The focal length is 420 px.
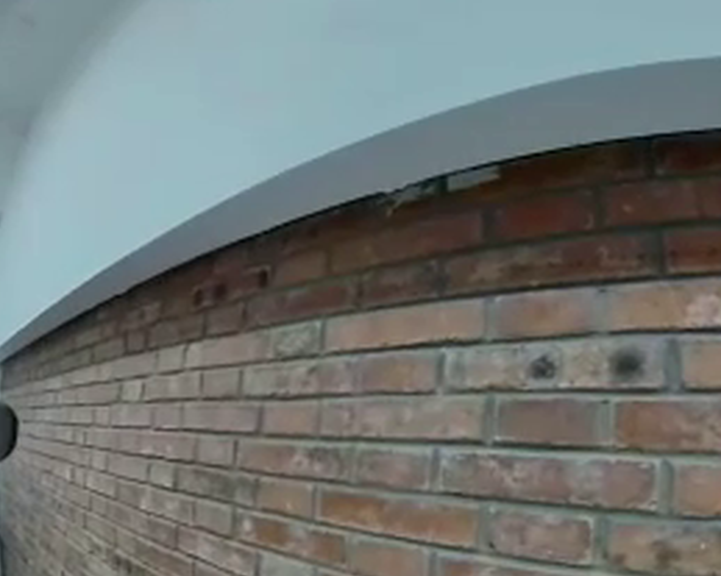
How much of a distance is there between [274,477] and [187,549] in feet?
0.921

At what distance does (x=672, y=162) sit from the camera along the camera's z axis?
383 millimetres

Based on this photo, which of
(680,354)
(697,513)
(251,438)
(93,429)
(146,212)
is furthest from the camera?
(93,429)

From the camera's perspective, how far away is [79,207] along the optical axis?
1.042 m

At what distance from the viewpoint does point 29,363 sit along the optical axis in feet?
5.227

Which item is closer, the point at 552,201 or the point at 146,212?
the point at 552,201

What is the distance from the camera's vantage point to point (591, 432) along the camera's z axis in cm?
33.9

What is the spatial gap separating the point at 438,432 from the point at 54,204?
4.669 ft

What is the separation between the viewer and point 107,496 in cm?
87.0

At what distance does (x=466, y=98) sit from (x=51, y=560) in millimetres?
1709

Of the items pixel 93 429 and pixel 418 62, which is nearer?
pixel 418 62

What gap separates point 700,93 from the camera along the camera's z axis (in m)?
0.300

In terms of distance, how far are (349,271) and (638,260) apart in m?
0.356

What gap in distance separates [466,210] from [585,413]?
0.902ft

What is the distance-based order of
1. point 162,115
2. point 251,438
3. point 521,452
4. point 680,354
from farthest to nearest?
point 162,115
point 251,438
point 521,452
point 680,354

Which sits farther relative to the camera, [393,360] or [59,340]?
[59,340]

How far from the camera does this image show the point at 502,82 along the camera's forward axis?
368 mm

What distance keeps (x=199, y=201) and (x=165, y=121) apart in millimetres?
309

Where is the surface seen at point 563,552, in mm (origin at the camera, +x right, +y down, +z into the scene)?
(193, 239, 308)

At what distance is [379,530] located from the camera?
43.1cm

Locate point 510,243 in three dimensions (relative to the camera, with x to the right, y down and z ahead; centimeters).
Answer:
(16.3, -5.4, 45.9)

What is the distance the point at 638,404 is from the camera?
0.323 metres

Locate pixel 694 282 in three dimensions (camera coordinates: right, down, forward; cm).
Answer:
(30.8, -2.6, 33.3)
